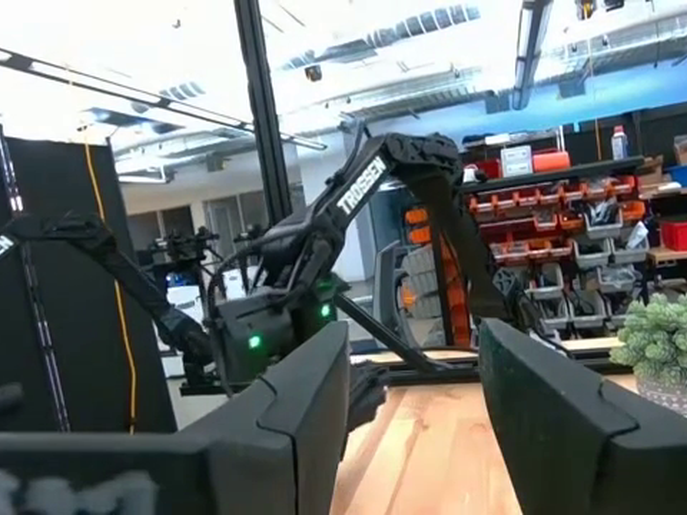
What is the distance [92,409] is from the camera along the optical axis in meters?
2.225

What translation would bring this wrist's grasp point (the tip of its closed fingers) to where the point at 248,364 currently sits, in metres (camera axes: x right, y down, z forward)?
(-0.104, 0.079, 0.325)

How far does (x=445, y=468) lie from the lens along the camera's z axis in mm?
527

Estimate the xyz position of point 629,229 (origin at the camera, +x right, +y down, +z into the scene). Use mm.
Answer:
(1254, -123, 1969)

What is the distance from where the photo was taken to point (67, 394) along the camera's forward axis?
7.102 feet

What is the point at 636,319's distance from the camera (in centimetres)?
52.9

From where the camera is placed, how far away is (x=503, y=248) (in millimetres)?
2300

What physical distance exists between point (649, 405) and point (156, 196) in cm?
524.0

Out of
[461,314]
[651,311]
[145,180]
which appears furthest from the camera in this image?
[145,180]

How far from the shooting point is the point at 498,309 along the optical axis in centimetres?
69.9

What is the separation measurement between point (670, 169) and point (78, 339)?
416.3 centimetres

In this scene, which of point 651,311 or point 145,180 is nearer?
point 651,311

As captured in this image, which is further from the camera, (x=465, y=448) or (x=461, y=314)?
(x=461, y=314)

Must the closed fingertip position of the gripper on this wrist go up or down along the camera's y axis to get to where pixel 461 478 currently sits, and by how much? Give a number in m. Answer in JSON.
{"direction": "down", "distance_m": 0.224}

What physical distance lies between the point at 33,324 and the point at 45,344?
10.2 cm

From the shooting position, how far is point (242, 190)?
4921 mm

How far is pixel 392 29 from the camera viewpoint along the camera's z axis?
366.7 centimetres

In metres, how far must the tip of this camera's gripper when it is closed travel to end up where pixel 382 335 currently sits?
0.702

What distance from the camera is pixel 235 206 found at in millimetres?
4935

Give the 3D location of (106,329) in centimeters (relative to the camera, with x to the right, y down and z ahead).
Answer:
(-117.0, 35.8, 235.4)

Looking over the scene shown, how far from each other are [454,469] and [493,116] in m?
4.686

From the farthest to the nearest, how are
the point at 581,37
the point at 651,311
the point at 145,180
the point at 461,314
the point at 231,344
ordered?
the point at 145,180, the point at 581,37, the point at 461,314, the point at 651,311, the point at 231,344

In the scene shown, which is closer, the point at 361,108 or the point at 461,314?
the point at 461,314

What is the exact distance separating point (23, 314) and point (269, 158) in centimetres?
186.6

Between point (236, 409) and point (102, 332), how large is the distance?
257.4cm

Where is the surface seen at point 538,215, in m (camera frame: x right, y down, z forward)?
(0.935, -0.202, 2.175)

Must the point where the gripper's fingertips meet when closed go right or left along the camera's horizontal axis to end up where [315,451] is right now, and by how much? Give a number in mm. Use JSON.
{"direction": "left", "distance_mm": 20}
